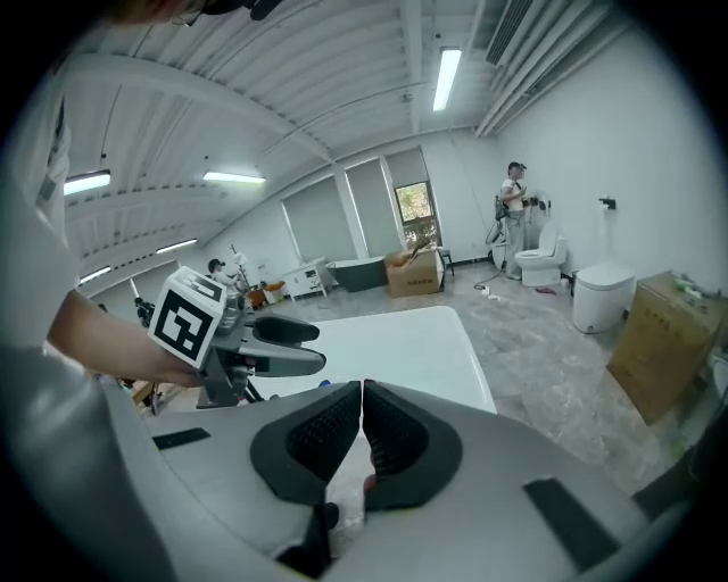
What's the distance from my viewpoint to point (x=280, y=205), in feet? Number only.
12.0
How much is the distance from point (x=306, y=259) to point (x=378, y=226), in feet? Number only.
6.4
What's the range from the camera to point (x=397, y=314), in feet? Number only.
3.5
